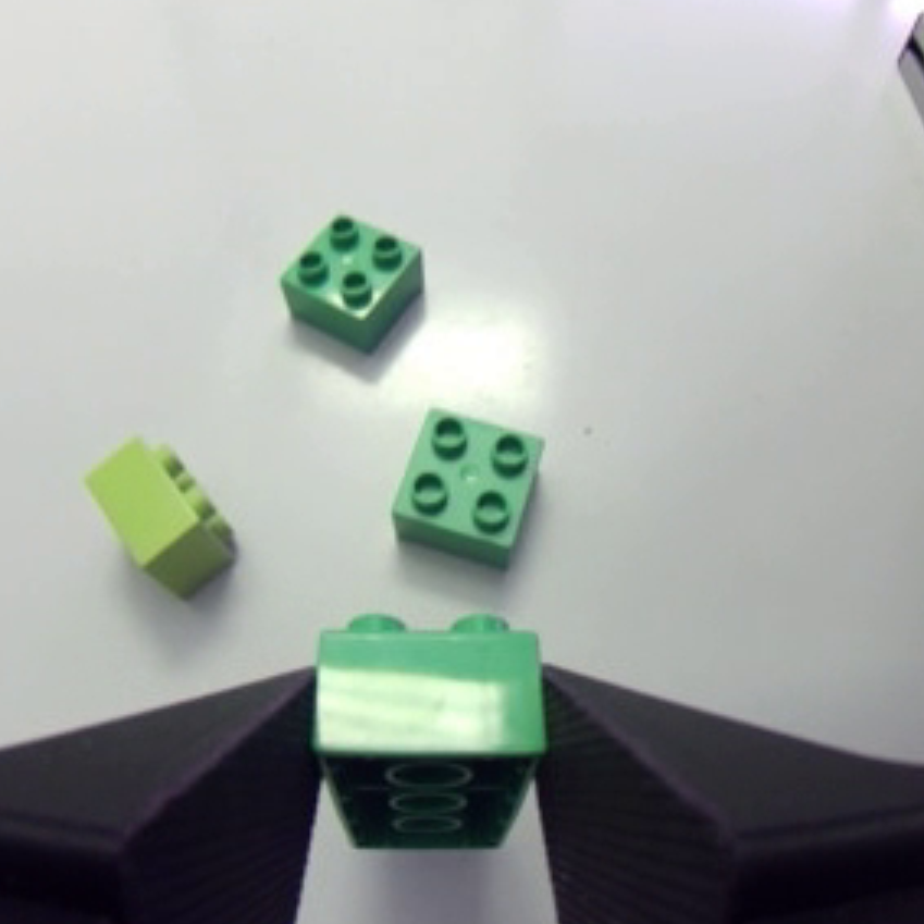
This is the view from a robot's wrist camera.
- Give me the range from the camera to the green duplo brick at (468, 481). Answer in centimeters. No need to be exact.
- ~19 centimeters
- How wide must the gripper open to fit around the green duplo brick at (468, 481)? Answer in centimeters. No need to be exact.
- ~3 centimeters
